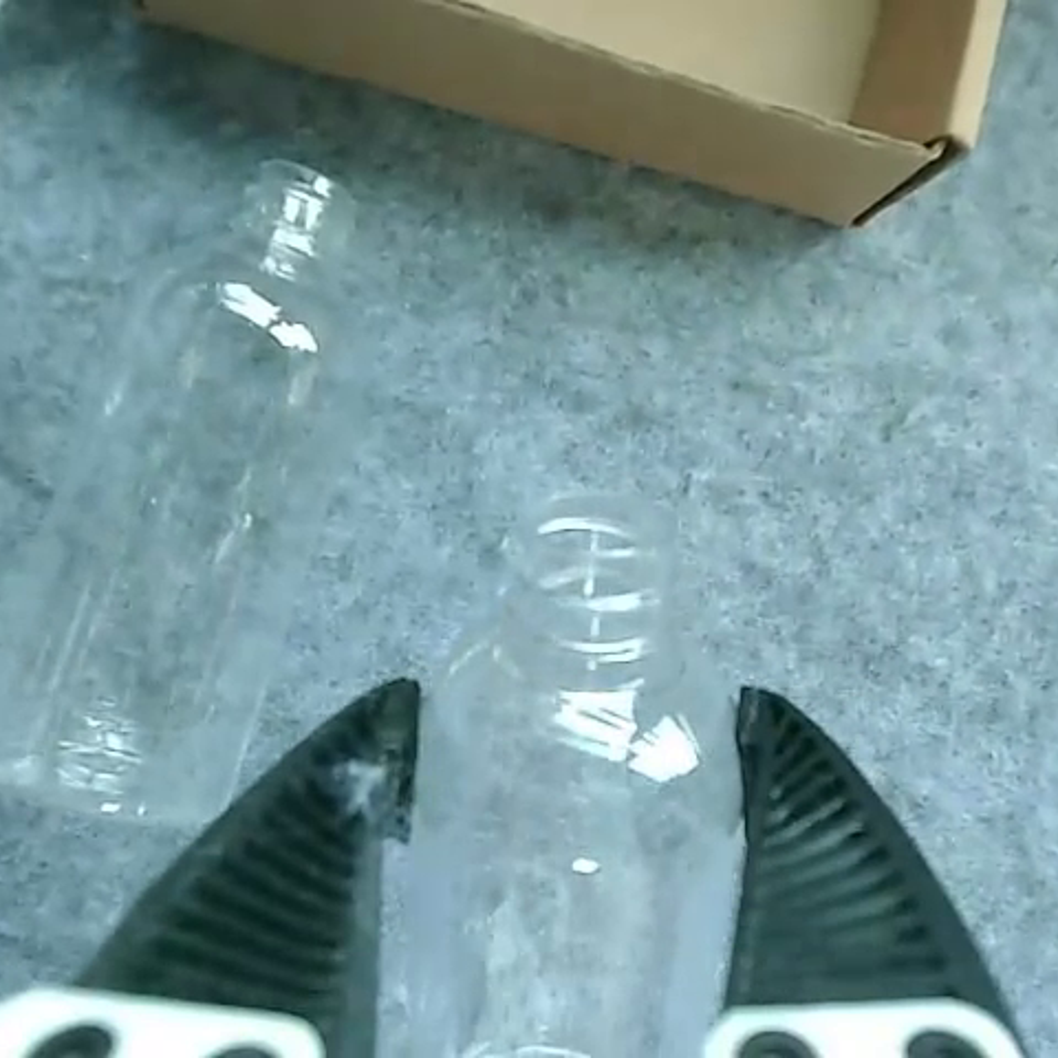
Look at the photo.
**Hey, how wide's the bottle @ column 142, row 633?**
4 centimetres.

